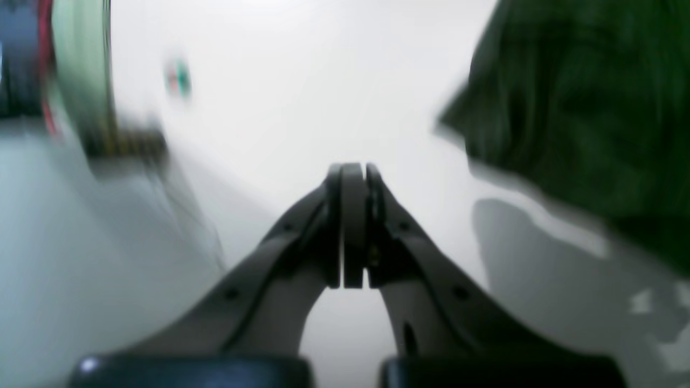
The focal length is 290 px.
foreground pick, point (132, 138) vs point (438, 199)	point (438, 199)
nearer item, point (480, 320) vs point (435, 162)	point (480, 320)
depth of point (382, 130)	24.9 centimeters
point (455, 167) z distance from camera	22.6 centimeters
